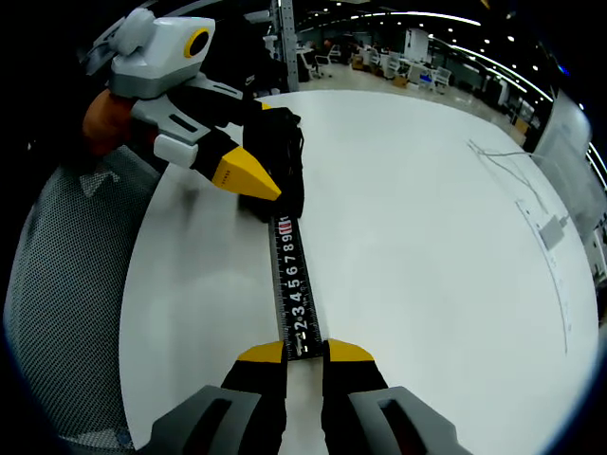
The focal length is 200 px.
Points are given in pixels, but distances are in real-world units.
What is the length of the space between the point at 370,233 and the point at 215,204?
0.515 ft

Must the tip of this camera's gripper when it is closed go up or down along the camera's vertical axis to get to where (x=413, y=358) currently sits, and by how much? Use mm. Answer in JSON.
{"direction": "down", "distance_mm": 25}

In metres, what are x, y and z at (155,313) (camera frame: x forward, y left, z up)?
(0.132, 0.135, -0.065)

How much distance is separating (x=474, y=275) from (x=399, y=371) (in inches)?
4.68

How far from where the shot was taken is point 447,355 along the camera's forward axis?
0.359ft

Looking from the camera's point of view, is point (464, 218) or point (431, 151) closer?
point (464, 218)

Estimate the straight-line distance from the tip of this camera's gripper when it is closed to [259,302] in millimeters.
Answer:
44

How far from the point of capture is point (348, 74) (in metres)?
2.953

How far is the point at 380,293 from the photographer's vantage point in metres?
0.142

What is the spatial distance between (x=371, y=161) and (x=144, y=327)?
0.301 metres

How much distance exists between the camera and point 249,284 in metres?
0.148

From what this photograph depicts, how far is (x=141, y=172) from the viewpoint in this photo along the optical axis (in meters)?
0.235

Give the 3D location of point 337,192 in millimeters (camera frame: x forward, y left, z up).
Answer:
(195, -31, 47)

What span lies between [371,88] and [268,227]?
11.260 feet

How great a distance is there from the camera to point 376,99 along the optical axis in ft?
1.166

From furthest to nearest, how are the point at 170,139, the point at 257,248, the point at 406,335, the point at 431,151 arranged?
the point at 431,151
the point at 257,248
the point at 406,335
the point at 170,139

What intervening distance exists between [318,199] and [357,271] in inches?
3.15

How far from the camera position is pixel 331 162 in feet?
0.725

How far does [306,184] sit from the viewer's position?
0.203 m

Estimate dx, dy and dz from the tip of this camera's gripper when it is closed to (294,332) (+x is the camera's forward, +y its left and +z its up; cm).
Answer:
(-1.7, 1.1, 0.8)

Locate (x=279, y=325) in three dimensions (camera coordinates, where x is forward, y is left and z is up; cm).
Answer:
(13.2, 1.9, -6.0)

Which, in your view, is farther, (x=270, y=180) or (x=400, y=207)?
(x=400, y=207)

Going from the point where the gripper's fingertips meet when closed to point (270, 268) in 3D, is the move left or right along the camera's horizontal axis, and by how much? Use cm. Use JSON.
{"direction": "left", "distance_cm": 3.2}

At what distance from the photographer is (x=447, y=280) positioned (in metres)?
0.143

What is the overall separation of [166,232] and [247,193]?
0.374 feet

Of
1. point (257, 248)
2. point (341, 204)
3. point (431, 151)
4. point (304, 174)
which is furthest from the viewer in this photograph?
point (431, 151)
